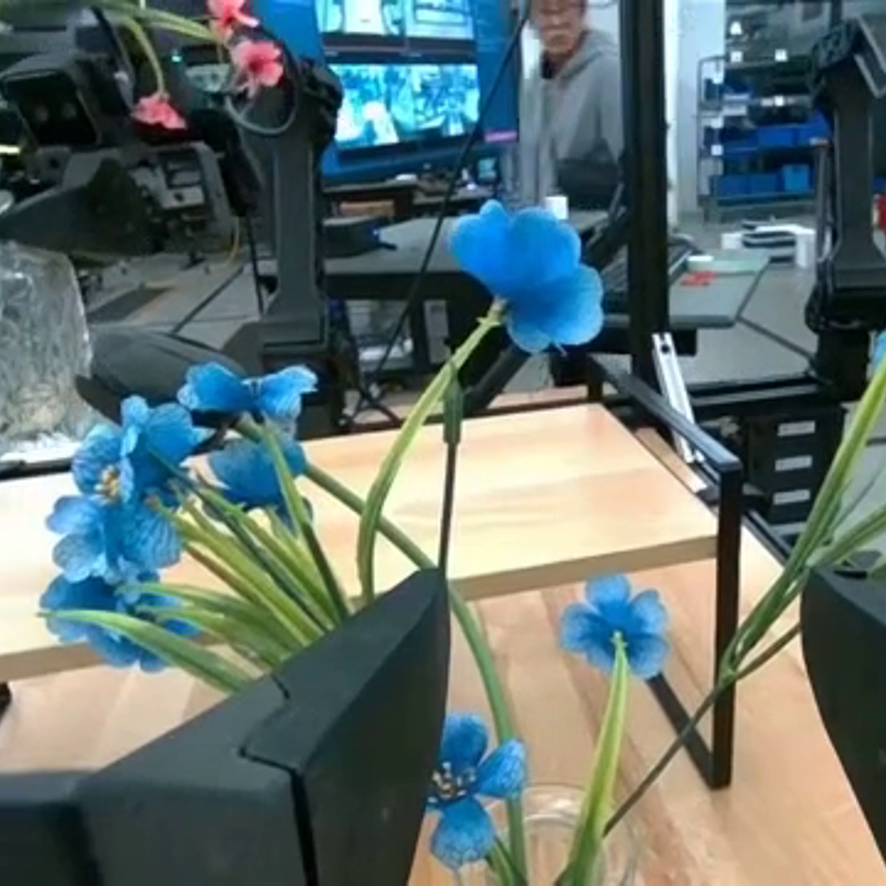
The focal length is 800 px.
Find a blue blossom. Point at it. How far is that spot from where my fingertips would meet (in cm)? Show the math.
Where the fingertips would meet: pixel (619, 590), depth ≈ 11.0 cm
Blue blossom: pixel (515, 247), depth ≈ 17.0 cm
Forward = object depth − fingertip depth = 17.0 − 11.0 = 6.0 cm
Right of the fingertips ≈ -1.7 cm
Down from the fingertips ≈ -6.3 cm
Distance = √(forward² + right² + down²) = √(6.0² + (-1.7)² + (-6.3)²) = 8.9 cm
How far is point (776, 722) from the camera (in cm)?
45.1
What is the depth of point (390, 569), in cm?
35.1
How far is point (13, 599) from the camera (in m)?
0.34
